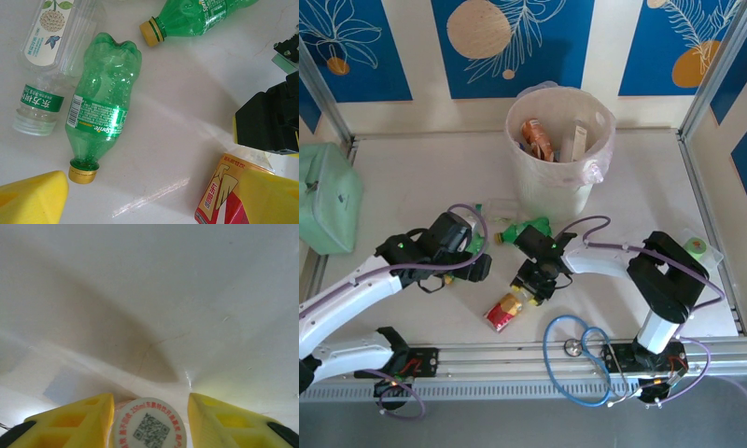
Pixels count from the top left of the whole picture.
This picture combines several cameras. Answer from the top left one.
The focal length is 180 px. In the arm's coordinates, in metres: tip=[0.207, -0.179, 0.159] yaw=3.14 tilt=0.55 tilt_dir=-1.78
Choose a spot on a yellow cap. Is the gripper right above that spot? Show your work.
Yellow cap: at (82, 175)
Going straight down, the gripper lands at: (139, 149)
Offset right in the image ≈ -0.062 m
Offset up in the image ≈ -0.023 m
Image right, in the arm's axes = (cos(yaw), sin(yaw)) = (cos(3.14), sin(3.14)) = (-1.000, 0.002)
Image up, in the arm's axes = (-sin(yaw), cos(yaw)) = (-0.002, -1.000)
Move = offset right × image right + offset up × image up = -0.062 × (-1.000, 0.002) + (-0.023) × (-0.002, -1.000) = (0.062, 0.023) m
New position = tip + move = (0.207, -0.179) + (0.062, 0.023) = (0.269, -0.156) m
Distance to move = √(0.062² + 0.023²) = 0.066 m
Lined up (within 0.02 m)? 0.066 ≥ 0.02, so no
